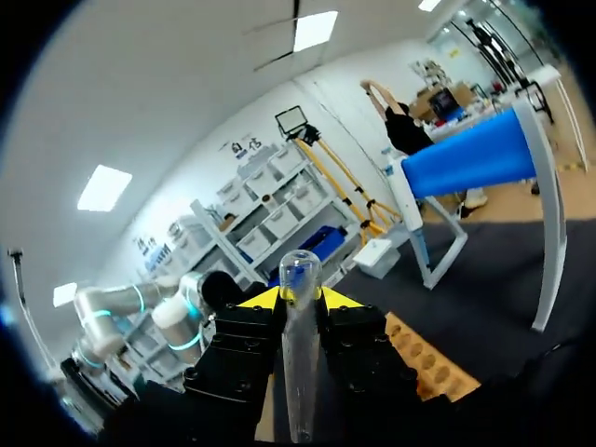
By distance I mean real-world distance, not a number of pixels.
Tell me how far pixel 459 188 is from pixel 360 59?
12.240 feet

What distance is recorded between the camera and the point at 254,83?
2.007 m

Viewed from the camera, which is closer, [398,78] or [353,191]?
[353,191]

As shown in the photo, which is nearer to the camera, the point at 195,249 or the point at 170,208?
the point at 195,249

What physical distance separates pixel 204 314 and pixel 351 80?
3371 millimetres

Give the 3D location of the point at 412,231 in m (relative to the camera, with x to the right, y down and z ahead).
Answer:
(0.187, 0.024, 0.296)

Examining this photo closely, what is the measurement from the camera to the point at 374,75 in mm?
2548

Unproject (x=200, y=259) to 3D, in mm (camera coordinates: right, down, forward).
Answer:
(-1097, 454, 1901)

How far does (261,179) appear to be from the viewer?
1.876m

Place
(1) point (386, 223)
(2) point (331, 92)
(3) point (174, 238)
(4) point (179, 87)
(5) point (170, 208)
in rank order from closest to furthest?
1. (4) point (179, 87)
2. (3) point (174, 238)
3. (1) point (386, 223)
4. (5) point (170, 208)
5. (2) point (331, 92)

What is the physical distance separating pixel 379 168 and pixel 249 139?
70.34 inches

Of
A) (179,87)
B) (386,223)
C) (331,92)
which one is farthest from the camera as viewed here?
(331,92)

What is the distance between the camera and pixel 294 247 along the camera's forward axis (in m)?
2.385

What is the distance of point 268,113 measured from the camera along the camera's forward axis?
2.386m

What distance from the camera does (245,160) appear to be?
2.356 meters

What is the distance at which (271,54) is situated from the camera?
166.3 cm

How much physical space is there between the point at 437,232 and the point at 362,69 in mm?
3351

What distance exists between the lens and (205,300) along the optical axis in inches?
11.00

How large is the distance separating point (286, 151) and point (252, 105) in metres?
1.173

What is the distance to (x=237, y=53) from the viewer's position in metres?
1.358

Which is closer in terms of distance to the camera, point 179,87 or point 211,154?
point 179,87

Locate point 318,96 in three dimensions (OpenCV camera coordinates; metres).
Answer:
(0.233, -1.746, 2.448)

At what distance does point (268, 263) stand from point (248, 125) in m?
1.820
